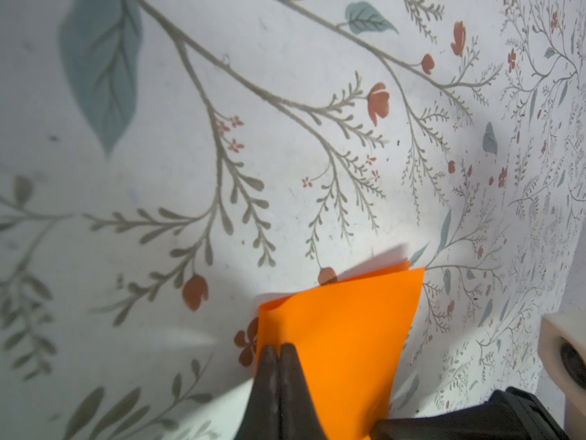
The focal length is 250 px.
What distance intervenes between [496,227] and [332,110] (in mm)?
215

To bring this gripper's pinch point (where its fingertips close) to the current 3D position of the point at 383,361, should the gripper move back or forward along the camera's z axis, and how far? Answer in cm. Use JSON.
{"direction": "forward", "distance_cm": 5.3}

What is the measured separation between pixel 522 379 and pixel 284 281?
561 millimetres

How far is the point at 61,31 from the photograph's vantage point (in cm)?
4.8

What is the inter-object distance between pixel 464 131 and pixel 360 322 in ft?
0.424

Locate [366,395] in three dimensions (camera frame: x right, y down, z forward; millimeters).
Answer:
(42, 94, 144)

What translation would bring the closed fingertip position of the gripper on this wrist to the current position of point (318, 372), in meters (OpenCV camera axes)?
(0.017, 0.016, 0.021)

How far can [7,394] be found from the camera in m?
0.053

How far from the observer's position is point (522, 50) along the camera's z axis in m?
0.190

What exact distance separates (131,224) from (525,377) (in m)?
0.632

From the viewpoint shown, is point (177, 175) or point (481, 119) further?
point (481, 119)

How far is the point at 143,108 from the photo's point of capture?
5.9cm

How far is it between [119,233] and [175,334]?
0.111 ft

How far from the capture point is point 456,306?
0.670 ft

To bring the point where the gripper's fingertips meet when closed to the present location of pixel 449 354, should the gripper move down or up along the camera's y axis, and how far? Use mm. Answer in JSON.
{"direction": "down", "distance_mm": 56}

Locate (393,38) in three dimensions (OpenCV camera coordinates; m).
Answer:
(0.043, -0.073, 0.107)

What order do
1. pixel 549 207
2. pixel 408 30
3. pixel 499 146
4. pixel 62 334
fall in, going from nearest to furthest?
1. pixel 62 334
2. pixel 408 30
3. pixel 499 146
4. pixel 549 207

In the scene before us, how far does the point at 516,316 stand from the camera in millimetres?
332

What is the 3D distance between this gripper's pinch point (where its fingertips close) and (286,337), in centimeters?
0.8

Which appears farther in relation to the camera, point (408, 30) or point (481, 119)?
point (481, 119)

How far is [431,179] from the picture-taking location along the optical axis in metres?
0.146

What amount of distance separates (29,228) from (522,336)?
52.1 cm

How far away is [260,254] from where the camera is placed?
0.087 metres

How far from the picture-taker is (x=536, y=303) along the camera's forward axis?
385 mm

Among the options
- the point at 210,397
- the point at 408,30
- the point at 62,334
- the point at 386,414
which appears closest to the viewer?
the point at 62,334

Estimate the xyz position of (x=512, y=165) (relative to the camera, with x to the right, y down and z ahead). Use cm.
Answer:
(18.8, -4.4, 22.1)
